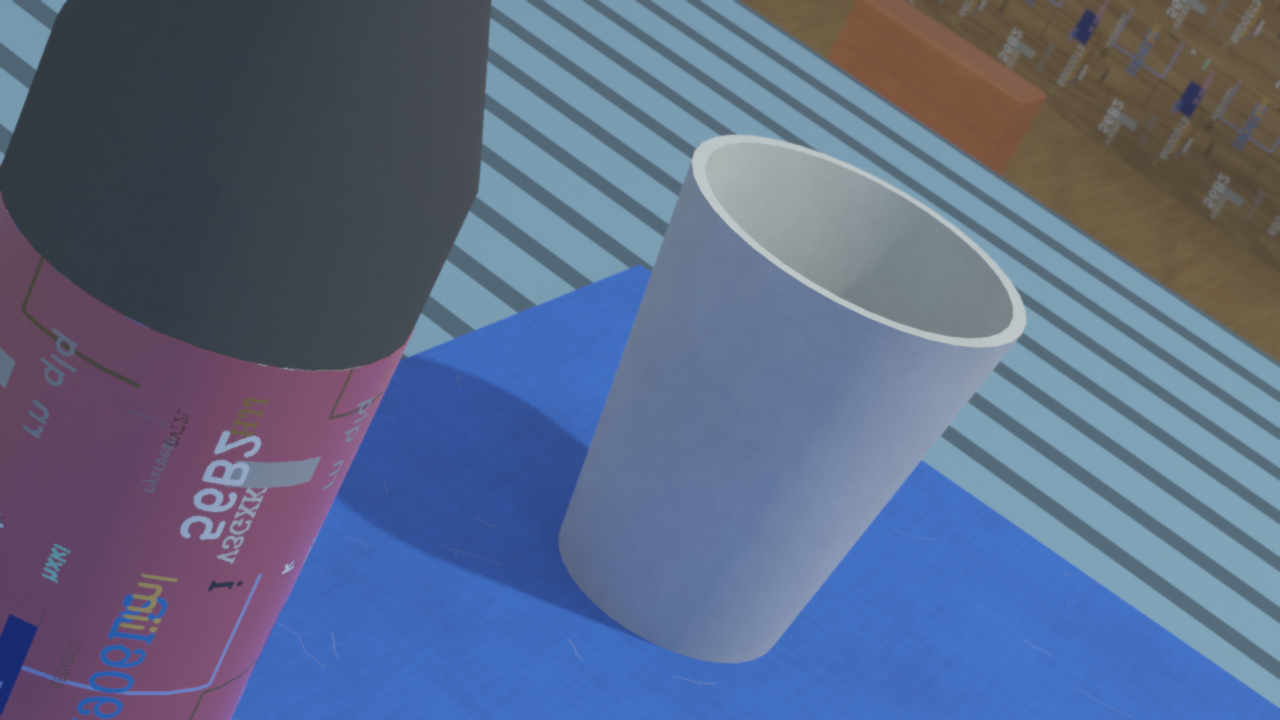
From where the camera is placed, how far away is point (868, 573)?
598 millimetres

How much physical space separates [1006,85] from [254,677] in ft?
7.023

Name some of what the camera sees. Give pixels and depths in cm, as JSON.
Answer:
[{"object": "cup", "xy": [774, 393], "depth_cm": 49.2}]

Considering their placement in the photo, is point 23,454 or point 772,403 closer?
point 23,454

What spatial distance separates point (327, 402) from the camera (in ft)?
1.080

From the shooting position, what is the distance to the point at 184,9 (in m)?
0.305

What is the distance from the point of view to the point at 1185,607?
2.175 feet

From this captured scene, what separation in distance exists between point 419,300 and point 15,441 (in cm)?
5.6

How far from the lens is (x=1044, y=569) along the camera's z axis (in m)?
0.642

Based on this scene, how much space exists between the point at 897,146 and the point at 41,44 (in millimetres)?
339

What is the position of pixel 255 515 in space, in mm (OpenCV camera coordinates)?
(-52, 21, 335)

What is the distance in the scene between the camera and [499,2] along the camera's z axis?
82.3 centimetres

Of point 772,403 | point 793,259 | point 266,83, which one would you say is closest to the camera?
point 266,83

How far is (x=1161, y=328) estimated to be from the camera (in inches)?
33.05

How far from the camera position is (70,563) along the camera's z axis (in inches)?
13.01

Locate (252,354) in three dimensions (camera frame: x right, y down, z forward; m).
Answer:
(-0.050, -0.001, 0.318)

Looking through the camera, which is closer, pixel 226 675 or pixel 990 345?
pixel 226 675

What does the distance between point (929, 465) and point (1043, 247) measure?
212 millimetres
